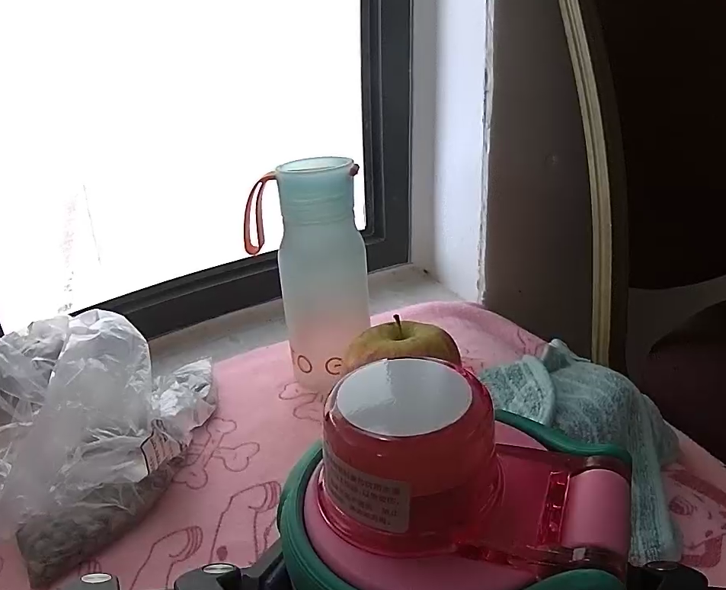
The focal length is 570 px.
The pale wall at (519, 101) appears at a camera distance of 485mm.
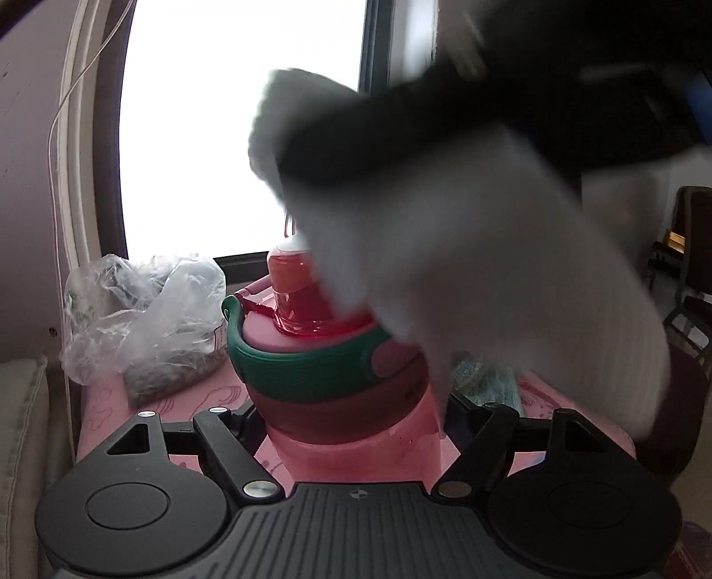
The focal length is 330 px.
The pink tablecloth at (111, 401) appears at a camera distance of 251mm.
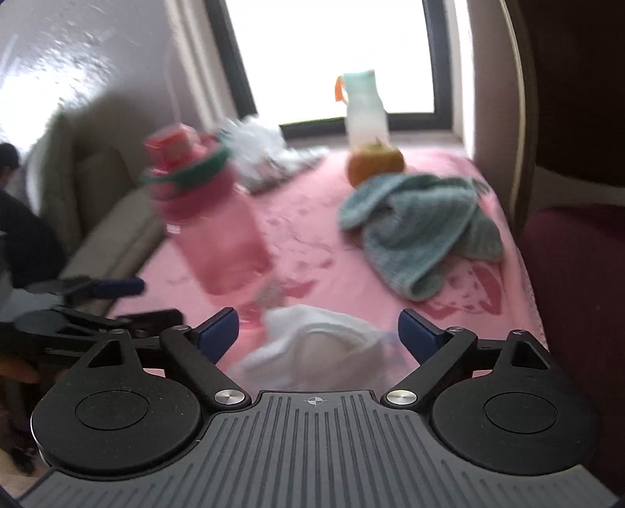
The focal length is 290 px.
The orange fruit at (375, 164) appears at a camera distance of 361mm.
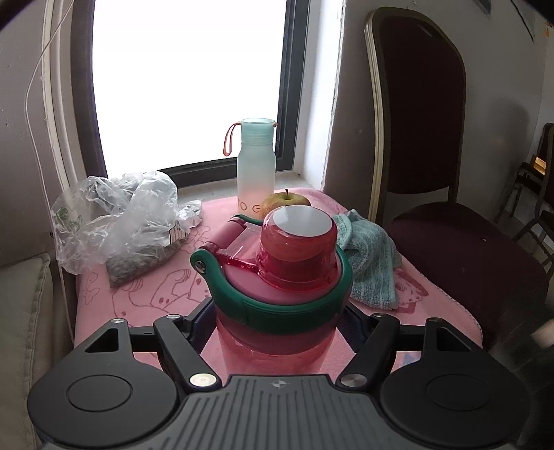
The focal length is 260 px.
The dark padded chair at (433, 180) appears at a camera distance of 566mm.
